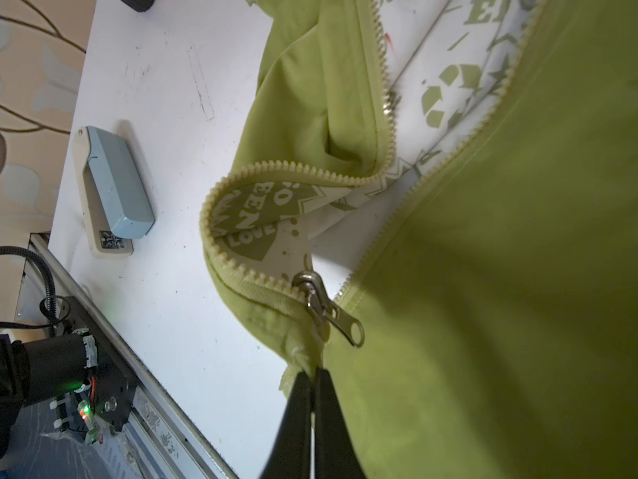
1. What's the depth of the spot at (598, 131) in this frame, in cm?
11.2 centimeters.
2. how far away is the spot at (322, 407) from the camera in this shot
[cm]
7.5 centimeters.
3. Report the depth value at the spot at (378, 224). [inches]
6.8 inches.
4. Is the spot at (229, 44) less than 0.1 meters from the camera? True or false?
False.
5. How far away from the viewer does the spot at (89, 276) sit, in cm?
37.1 centimeters.
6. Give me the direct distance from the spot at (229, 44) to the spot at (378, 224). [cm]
22.0 centimeters.
